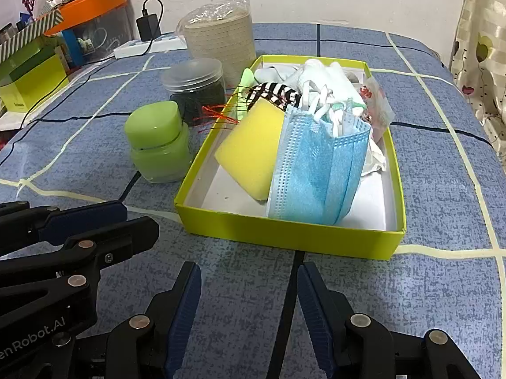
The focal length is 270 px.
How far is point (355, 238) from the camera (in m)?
0.154
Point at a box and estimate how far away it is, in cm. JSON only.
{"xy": [234, 222], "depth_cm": 17.2}
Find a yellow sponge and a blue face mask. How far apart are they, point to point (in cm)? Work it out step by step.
Yellow sponge: pixel (247, 154), depth ≈ 18.6 cm
Blue face mask: pixel (318, 166), depth ≈ 14.1 cm
Offset across the image ≈ 4.0 cm
Depth offset = 18.6 - 14.1 = 4.5 cm
Total distance = √(offset across the image² + depth offset²) = √(4.0² + 4.5²) = 6.0 cm
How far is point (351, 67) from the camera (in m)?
0.321
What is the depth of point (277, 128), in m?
0.178
